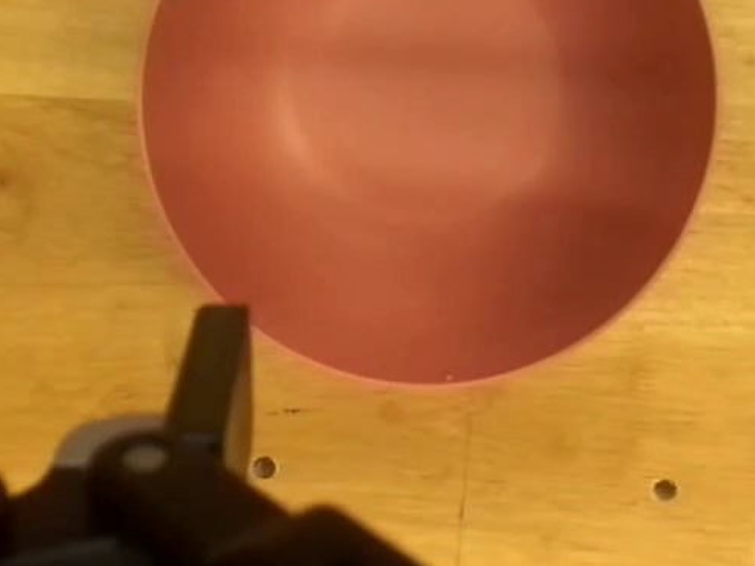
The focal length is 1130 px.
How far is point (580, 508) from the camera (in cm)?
45.0
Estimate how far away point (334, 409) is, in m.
0.441
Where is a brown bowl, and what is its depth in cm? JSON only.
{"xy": [429, 99], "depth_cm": 40.3}
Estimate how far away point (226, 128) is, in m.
0.381
